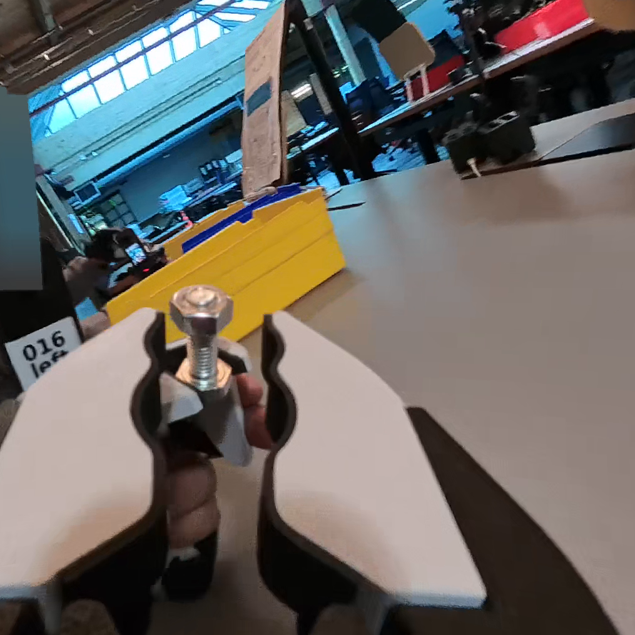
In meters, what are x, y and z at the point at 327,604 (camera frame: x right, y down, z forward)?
(0.001, 0.040, 0.069)

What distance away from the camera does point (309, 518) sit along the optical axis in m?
0.073

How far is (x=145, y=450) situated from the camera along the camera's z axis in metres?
0.079

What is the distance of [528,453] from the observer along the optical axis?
9.90 inches

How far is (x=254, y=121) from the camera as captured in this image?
1.491m

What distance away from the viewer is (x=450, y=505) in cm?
8.0

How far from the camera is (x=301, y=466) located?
0.082 m

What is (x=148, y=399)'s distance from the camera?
0.095 metres

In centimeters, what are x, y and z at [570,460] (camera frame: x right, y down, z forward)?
(10.3, 6.3, 23.9)

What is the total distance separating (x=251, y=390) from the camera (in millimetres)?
212

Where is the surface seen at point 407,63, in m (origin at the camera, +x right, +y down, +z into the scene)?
(0.419, -1.314, 2.884)

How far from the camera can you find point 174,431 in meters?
0.213
